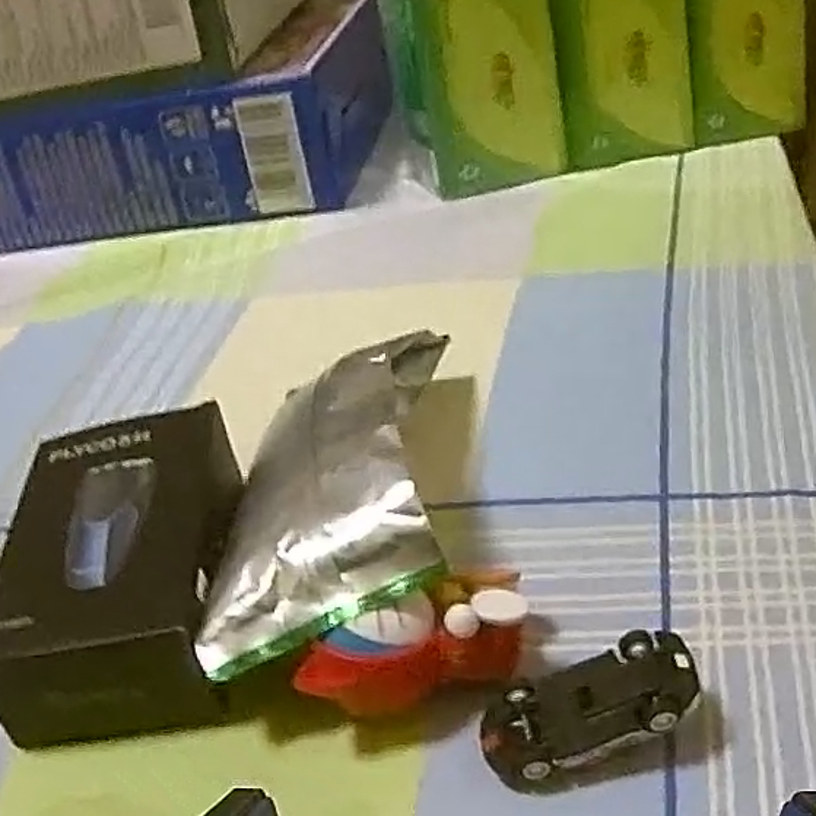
Input: For the black shaver box located at x=110, y=549, the stationary target, which direction must the red toy be moved horizontally in the image?
Output: left
Input: Should the small black toy car be slid right or left to be centred horizontally, assuming the camera doesn't move?
Output: left
Input: Horizontally in the photo, is the path from the silver foil pouch to the black shaver box located at x=110, y=549 to the right or to the left?
Output: left
Input: Down or up: in the picture, where is the small black toy car compared with the black shaver box located at x=110, y=549?
Output: down
Input: To place the silver foil pouch at the red toy, would a person move it down or up in the picture?
Output: down
